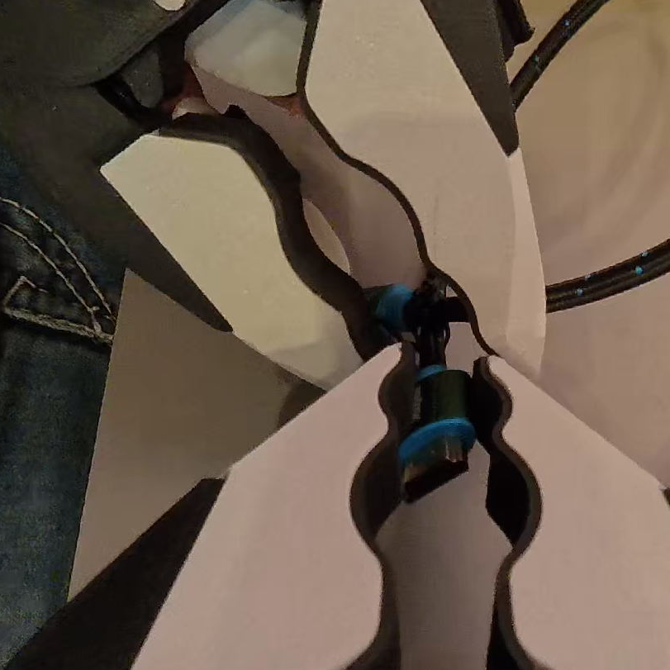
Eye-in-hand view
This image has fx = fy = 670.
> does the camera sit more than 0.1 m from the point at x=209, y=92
Yes
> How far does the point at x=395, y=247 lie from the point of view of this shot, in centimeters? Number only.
22.6
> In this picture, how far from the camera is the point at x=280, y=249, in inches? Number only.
5.6
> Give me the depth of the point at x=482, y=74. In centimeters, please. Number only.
12.4
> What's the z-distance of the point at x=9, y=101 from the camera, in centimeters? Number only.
14.1
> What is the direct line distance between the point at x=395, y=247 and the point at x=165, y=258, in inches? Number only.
3.8
